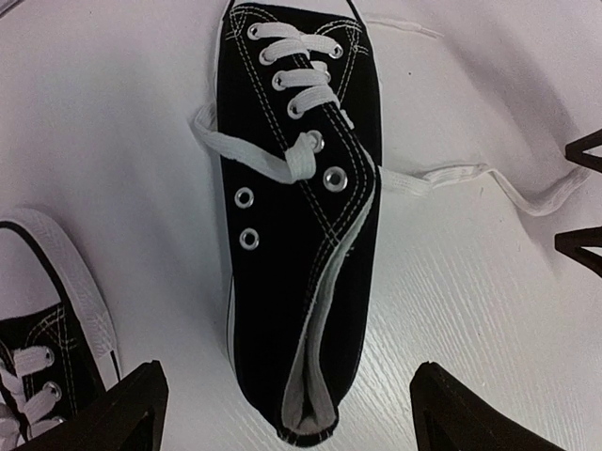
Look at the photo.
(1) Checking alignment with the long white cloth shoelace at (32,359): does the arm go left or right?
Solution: left
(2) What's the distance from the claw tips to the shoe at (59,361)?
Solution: 110 mm
